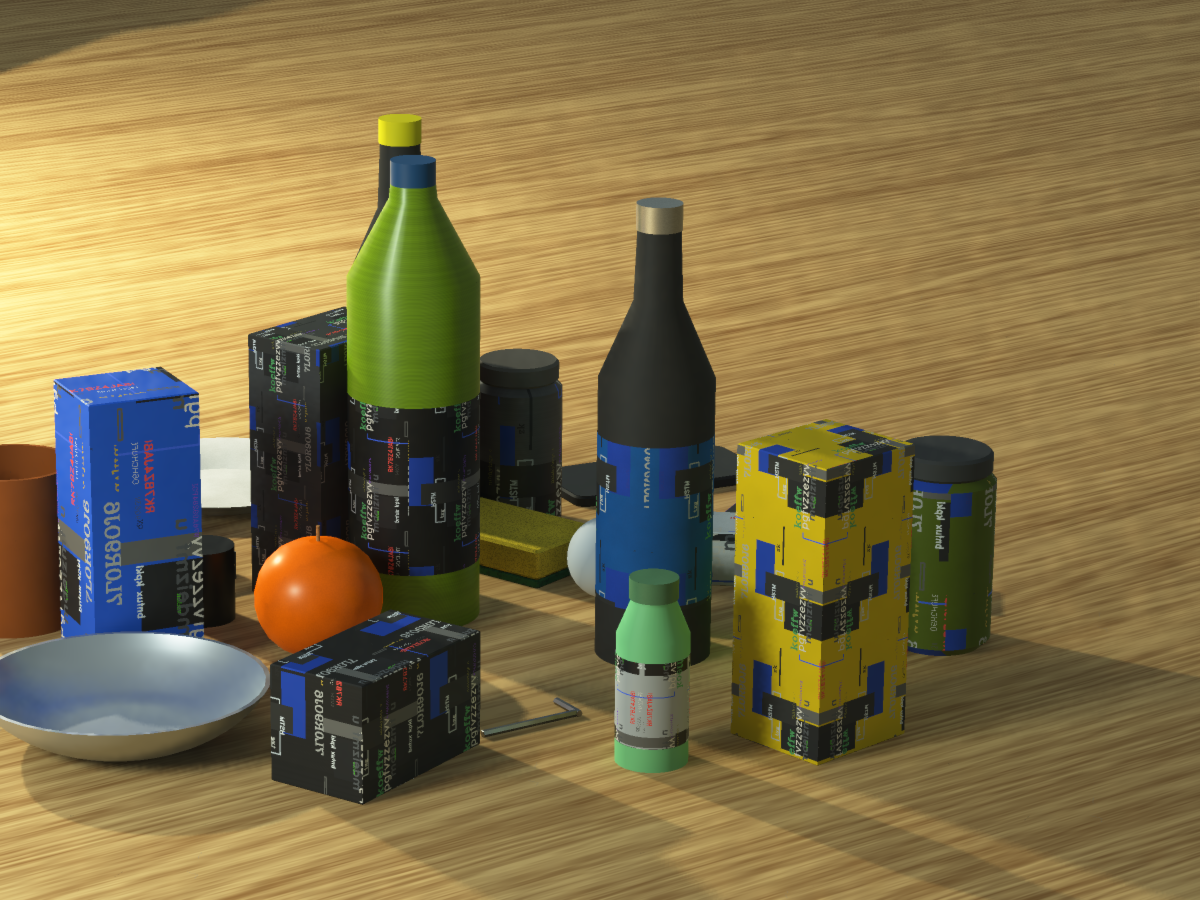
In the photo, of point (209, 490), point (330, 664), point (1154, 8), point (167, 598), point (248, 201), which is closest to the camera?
point (330, 664)

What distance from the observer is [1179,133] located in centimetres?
403.7

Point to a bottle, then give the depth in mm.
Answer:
(652, 676), 2238 mm

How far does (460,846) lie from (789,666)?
0.250 m

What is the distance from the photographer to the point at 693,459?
239.3 centimetres

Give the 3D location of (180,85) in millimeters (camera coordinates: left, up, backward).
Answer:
(472, 410, -4221)

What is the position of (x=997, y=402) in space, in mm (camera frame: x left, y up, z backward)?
(-321, 38, -3032)

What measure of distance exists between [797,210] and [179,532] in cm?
139.5

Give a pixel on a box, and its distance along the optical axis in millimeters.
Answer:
(375, 706), 2196 millimeters

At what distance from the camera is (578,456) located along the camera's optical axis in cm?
287.6

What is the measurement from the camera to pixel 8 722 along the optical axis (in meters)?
2.229

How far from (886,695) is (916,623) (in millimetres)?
157

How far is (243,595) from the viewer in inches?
100.70

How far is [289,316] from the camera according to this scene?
3264mm

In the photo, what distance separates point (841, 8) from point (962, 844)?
8.850 ft

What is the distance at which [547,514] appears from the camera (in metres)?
2.648

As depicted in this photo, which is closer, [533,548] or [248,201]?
[533,548]

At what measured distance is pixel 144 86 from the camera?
4213mm

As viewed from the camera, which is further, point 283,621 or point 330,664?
point 283,621
